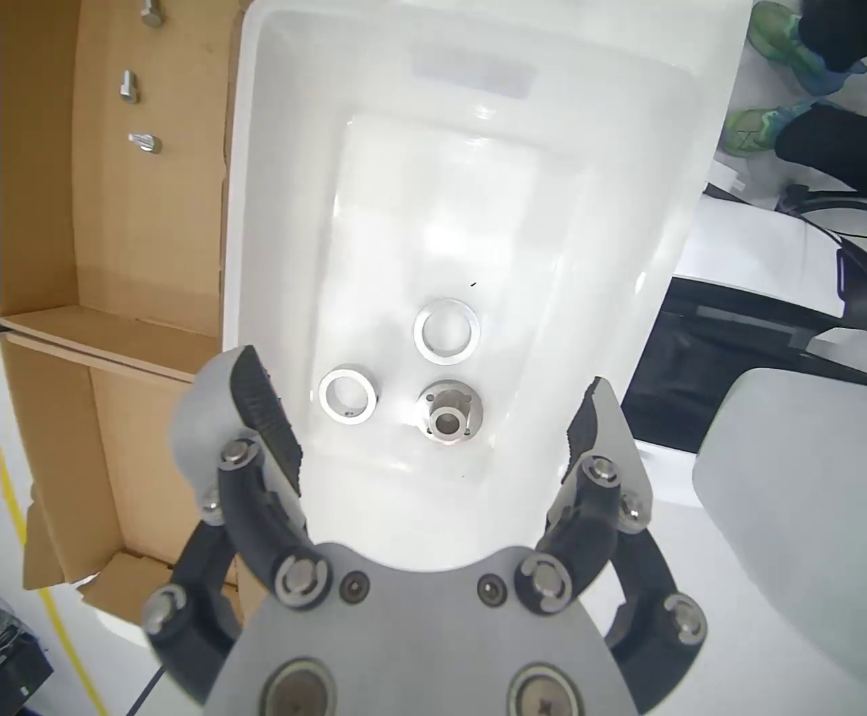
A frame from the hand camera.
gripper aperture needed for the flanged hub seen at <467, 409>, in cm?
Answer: Something like 5.5 centimetres.
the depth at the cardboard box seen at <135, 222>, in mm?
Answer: 260 millimetres or so.
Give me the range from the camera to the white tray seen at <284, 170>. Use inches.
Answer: 9.2 inches or so.
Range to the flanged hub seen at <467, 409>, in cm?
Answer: Close to 25.4 centimetres.
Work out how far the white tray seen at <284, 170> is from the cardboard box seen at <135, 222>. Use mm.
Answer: Roughly 146 millimetres.
